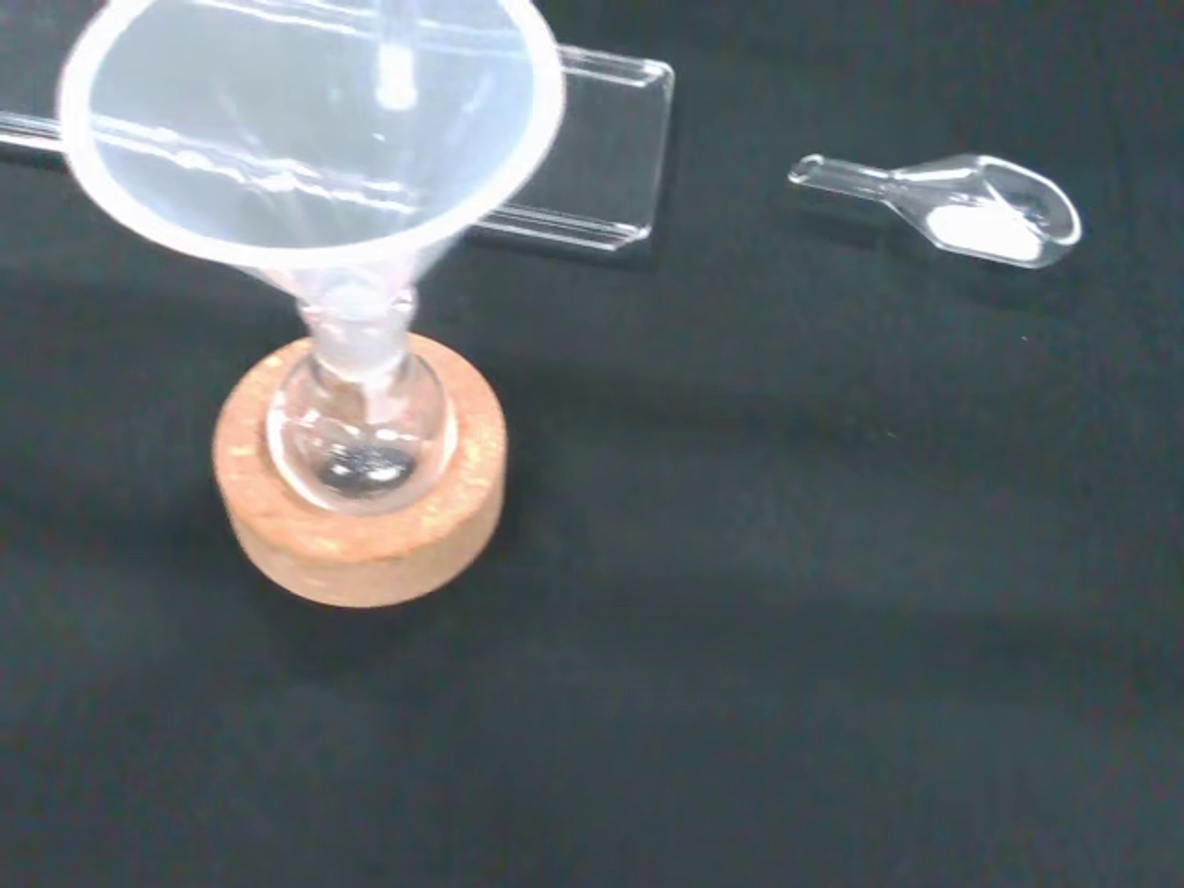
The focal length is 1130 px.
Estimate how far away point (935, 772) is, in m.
0.315
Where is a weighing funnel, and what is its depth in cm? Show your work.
Location: (953, 198)
Edge pixels: (796, 163), (1081, 229)
Size in pixels = √((1081 - 796)² + (229 - 163)²) = 293 px
Actual size ≈ 10.9 cm
Distance = focal length · actual size / size in pixels = 1130 · 10.9 / 293 = 42.0 cm
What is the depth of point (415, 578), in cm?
31.6
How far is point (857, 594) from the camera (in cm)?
34.3
